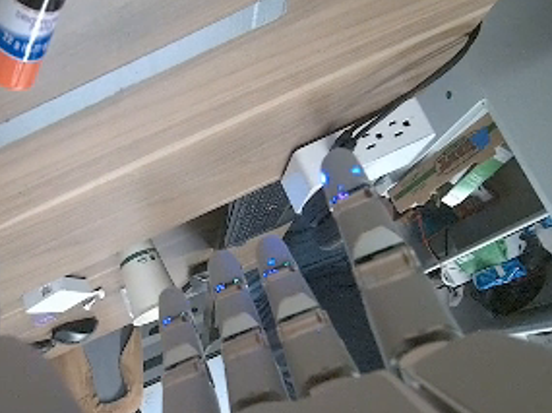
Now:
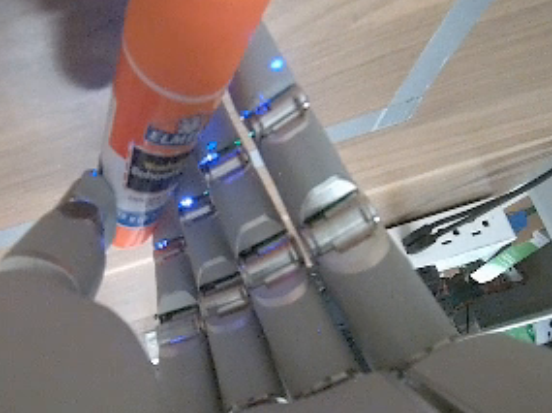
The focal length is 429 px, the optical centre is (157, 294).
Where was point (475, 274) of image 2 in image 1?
[445, 198]
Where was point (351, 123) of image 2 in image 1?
[226, 22]
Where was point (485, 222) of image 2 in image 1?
[405, 122]
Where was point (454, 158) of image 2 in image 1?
[352, 55]
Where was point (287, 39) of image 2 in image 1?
out of view
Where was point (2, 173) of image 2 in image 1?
out of view
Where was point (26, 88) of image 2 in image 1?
out of view
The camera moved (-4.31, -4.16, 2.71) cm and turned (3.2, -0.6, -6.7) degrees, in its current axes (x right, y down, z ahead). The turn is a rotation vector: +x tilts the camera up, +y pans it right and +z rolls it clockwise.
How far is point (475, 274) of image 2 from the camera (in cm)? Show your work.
Match in image 1: (445, 198)
Lens distortion: small, but non-square pixels can throw off triangulation
Depth: about 148.4 cm
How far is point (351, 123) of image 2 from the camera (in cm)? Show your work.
Match in image 1: (226, 22)
Lens distortion: small, but non-square pixels can throw off triangulation
Depth: about 22.7 cm
